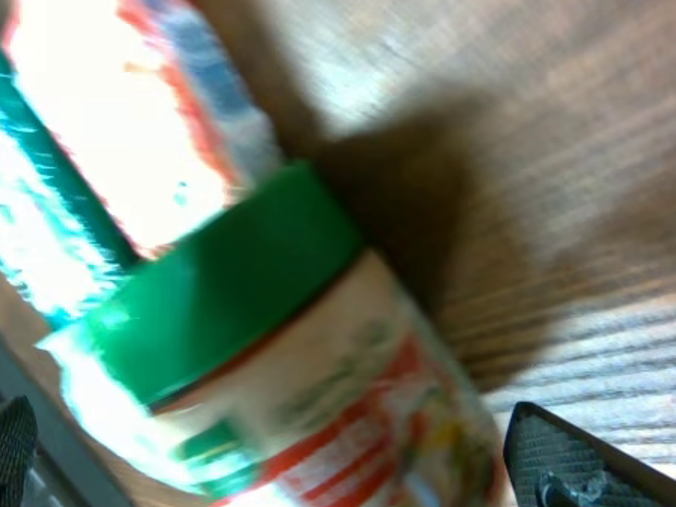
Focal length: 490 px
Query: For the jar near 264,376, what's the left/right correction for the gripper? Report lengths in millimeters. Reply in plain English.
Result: It's 1 millimetre left.
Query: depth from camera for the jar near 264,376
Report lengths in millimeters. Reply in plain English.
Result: Roughly 93 millimetres.
